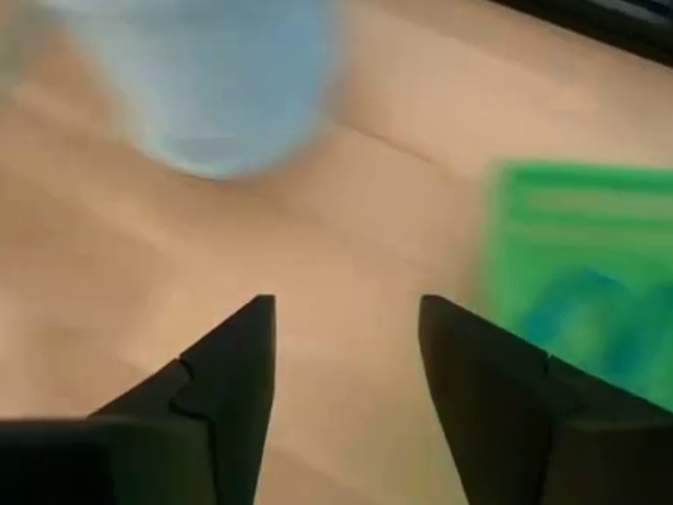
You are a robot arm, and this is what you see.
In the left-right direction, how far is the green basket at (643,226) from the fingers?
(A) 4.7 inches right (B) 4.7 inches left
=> A
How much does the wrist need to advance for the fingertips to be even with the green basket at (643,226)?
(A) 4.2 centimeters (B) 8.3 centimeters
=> B
